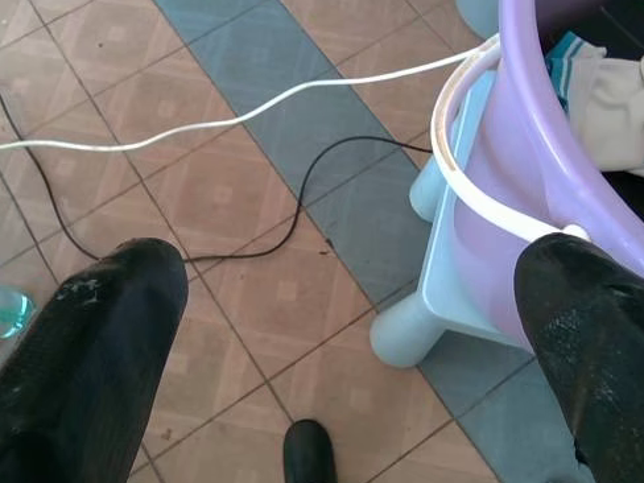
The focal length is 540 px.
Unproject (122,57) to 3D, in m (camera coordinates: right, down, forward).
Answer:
(-0.349, -0.322, 0.927)

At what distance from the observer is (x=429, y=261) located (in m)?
0.528

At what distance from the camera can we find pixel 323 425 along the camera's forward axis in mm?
759

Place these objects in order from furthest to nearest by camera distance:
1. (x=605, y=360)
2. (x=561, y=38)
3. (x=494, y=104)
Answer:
(x=561, y=38) > (x=494, y=104) > (x=605, y=360)

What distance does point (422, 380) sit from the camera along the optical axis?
772 mm

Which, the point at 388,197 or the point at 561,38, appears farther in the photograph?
the point at 388,197

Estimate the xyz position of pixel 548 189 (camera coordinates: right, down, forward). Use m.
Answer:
(0.098, -0.022, 0.230)

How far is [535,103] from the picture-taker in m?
0.219

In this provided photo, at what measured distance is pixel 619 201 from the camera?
8.10 inches

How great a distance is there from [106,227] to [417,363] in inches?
20.77

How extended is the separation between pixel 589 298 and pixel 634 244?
0.490 feet

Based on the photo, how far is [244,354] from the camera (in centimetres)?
79.0

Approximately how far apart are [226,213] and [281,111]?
0.198 metres

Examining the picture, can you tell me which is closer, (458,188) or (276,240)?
(458,188)

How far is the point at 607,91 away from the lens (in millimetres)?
333

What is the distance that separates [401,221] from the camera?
841 millimetres

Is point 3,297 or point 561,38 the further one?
point 3,297

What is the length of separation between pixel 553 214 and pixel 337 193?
62.6 cm

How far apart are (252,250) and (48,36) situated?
0.548 meters

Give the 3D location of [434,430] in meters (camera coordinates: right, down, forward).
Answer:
(0.159, 0.267, 0.752)

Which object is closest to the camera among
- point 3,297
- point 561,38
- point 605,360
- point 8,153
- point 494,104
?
point 605,360

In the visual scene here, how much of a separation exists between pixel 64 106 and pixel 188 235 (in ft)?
1.073

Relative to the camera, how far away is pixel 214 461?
748mm
